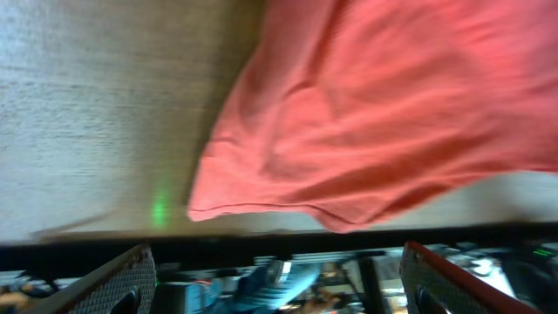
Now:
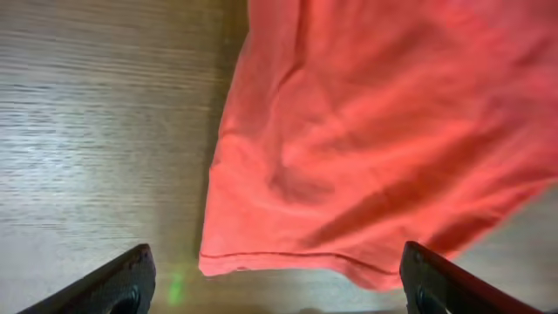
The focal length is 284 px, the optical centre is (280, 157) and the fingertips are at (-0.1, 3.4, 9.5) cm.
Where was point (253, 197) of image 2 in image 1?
[241, 175]
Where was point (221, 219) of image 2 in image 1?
[210, 188]
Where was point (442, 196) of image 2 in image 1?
[412, 180]
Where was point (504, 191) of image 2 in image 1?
[465, 175]
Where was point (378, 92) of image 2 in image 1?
[383, 106]
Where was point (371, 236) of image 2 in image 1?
[345, 199]
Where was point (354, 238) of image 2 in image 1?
[329, 199]
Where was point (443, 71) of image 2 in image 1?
[452, 93]
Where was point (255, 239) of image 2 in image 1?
[240, 196]
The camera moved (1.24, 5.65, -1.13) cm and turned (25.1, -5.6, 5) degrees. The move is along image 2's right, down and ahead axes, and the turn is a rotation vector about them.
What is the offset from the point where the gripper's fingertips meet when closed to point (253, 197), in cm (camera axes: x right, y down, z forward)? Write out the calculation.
Match in image 1: (241, 175)
Lens distortion: small
Without the rotation = (241, 175) rotated by (-25.1, 5.6, -5) degrees = (274, 314)
Shift in y = 314 - 197 = 117 px
Pixels from centre = 314 - 157 = 157 px
Depth = (focal length × move down - pixels from centre × move ahead) / shift = (284 × 5.65 - 157 × (-1.13)) / 117 = (1604.6 - (-177.41)) / 117 = 1782.01 / 117 = 15.2 cm
Right of the camera = (x - centre x) × depth / focal length = (253 - 280) × 15.2 / 284 = -1.4 cm
Down from the camera = (y - centre y) × depth / focal length = (197 - 157) × 15.2 / 284 = 2.1 cm
Offset = (right, down, depth) - fingertips = (-1.4, 2.1, 15.2) - (-0.1, 3.4, 9.5) = (-1.3, -1.3, 5.7) cm
Would closing now pinch that exact spot? no
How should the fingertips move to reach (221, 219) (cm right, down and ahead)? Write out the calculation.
Match in image 1: (210, 188)
Lens distortion: small
Without the rotation = (210, 188) rotated by (-25.1, 5.6, -5) degrees = (240, 334)
Shift in y = 334 - 219 = 115 px
Pixels from centre = 334 - 157 = 177 px
Depth = (focal length × move down - pixels from centre × move ahead) / shift = (284 × 5.65 - 177 × (-1.13)) / 115 = (1604.6 - (-200.01)) / 115 = 1804.61 / 115 = 15.7 cm
Right of the camera = (x - centre x) × depth / focal length = (221 - 280) × 15.7 / 284 = -3.3 cm
Down from the camera = (y - centre y) × depth / focal length = (219 - 157) × 15.7 / 284 = 3.4 cm
Offset = (right, down, depth) - fingertips = (-3.3, 3.4, 15.7) - (-0.1, 3.4, 9.5) = (-3.2, 0.0, 6.2) cm
Would closing now pinch that exact spot? no
